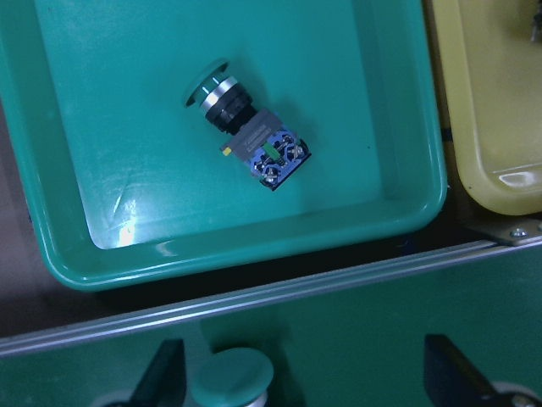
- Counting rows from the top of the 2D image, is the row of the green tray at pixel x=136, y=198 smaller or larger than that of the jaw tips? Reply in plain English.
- The row number is smaller for the green tray at pixel x=136, y=198.
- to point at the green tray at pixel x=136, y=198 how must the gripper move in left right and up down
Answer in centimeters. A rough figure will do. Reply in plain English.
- 10 centimeters left and 5 centimeters up in the end effector's frame.
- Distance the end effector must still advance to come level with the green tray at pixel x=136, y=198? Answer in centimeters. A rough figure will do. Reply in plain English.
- Something like 11 centimeters.
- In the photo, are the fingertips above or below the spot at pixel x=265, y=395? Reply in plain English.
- The fingertips appear above the spot at pixel x=265, y=395 in the photo.
